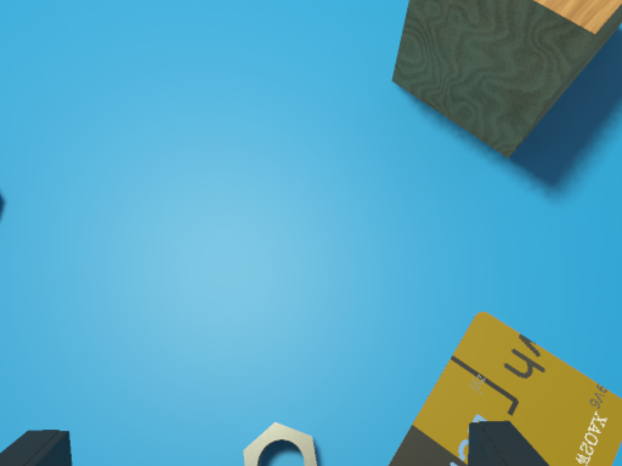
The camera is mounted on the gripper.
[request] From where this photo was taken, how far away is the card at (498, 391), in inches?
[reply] 5.6 inches
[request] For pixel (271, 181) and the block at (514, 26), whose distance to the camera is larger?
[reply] pixel (271, 181)
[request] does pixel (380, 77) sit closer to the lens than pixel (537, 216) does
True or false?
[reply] false
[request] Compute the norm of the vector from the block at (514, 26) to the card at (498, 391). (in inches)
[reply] 4.4 inches
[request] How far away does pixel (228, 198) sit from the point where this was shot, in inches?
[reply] 6.7 inches
